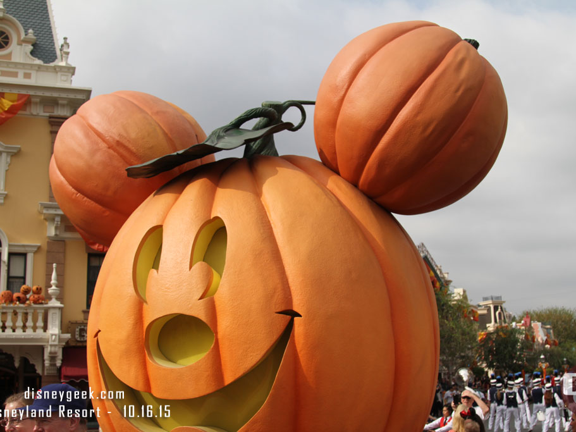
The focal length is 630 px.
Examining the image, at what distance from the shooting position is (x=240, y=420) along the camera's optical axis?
300 cm

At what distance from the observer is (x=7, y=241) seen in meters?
15.5

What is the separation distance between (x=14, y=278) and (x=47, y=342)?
1.96 metres

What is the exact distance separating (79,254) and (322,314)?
46.6ft

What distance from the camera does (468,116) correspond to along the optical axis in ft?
10.5

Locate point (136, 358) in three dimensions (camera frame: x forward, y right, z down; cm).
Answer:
(309, -74, 70)

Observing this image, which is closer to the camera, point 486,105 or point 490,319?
point 486,105

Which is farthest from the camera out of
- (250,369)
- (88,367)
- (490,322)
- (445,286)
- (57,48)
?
(490,322)

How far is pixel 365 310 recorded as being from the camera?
2994 millimetres

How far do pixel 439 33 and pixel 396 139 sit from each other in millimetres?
665

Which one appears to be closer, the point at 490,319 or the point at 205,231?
the point at 205,231

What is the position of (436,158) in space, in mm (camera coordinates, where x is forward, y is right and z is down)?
(3240, 769, -298)

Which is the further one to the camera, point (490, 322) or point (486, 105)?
point (490, 322)

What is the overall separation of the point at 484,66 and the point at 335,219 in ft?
3.81

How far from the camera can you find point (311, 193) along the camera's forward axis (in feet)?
10.6

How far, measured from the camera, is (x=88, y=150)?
3759 mm

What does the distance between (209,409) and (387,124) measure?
1665 mm

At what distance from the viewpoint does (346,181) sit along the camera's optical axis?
3503 mm

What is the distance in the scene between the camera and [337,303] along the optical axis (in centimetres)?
295

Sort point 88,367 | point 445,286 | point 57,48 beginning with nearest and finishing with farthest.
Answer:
1. point 88,367
2. point 57,48
3. point 445,286

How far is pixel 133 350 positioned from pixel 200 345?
1.10 ft

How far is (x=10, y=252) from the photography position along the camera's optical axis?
15577 millimetres

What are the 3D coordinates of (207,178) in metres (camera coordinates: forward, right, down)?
(3.45, -0.44, -0.21)
